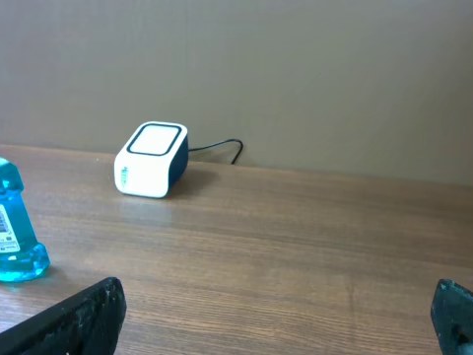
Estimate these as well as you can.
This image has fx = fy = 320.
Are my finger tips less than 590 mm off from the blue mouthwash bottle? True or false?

true

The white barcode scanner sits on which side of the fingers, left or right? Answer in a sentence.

The white barcode scanner lies to the gripper's left.

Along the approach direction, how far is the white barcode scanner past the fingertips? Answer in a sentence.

Along where the gripper points, the separation between its tips and the white barcode scanner is 387 mm.

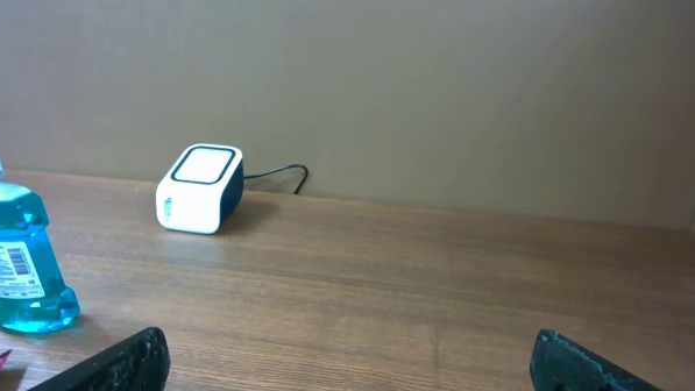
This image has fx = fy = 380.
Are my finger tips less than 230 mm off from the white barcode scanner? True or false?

false

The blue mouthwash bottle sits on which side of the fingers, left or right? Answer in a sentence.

The blue mouthwash bottle lies to the gripper's left.

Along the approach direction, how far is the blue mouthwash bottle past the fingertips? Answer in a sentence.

Along where the gripper points, the separation between its tips and the blue mouthwash bottle is 185 mm.

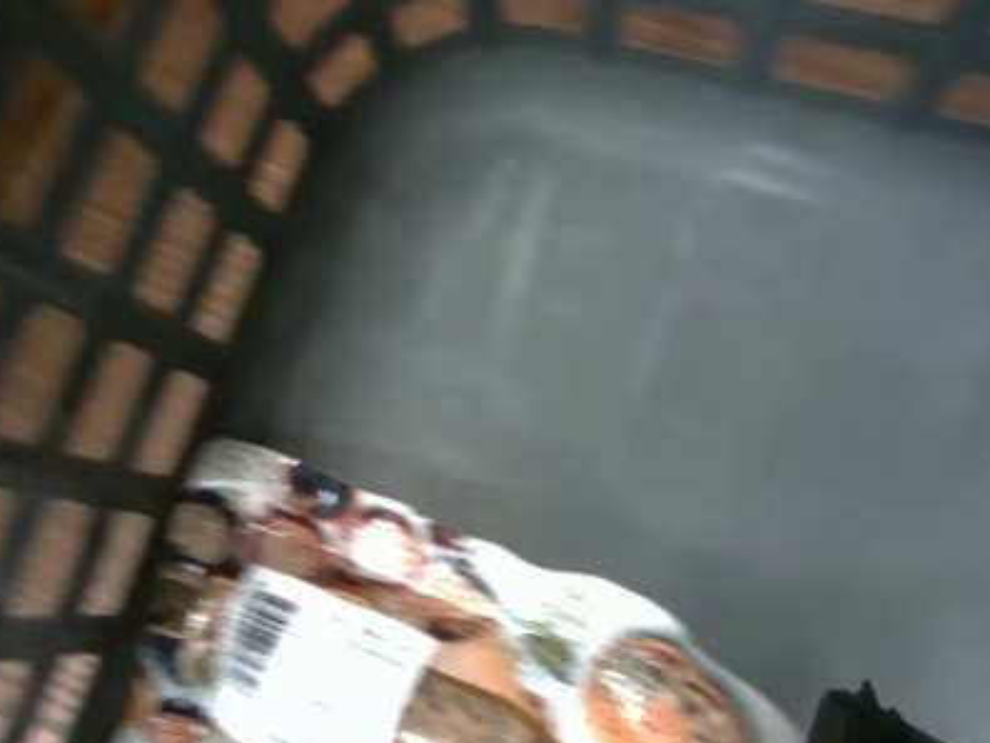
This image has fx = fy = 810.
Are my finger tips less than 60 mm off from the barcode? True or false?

false

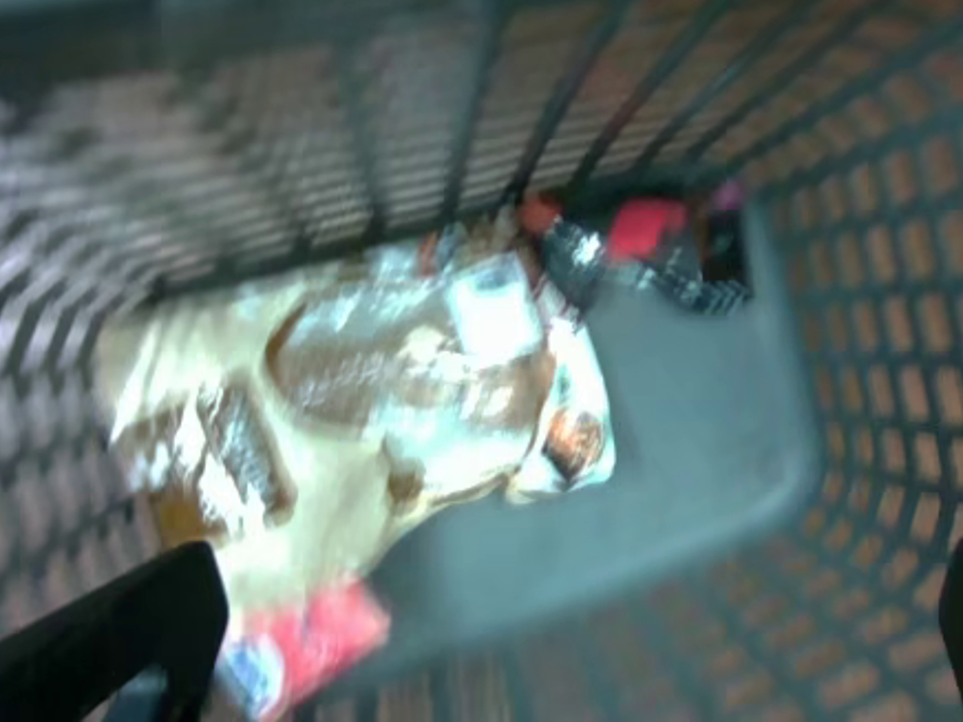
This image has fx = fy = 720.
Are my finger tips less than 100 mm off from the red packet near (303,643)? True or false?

false

